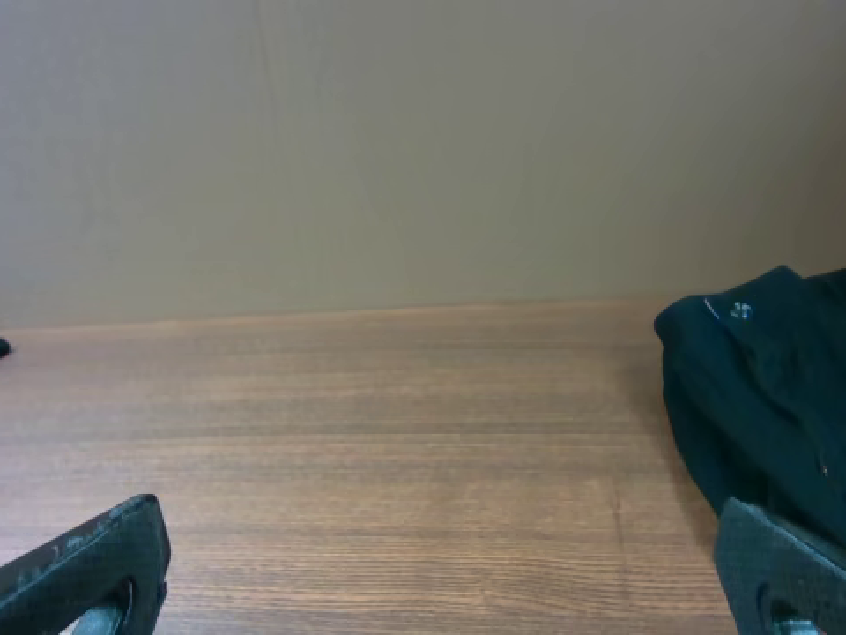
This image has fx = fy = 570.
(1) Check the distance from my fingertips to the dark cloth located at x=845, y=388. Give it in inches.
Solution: ~13.2 inches
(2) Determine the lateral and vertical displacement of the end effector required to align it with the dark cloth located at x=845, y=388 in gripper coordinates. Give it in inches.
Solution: right: 9.1 inches, down: 4.2 inches
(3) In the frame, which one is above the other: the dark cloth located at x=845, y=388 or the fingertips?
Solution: the dark cloth located at x=845, y=388
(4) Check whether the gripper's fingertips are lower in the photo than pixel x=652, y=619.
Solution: no
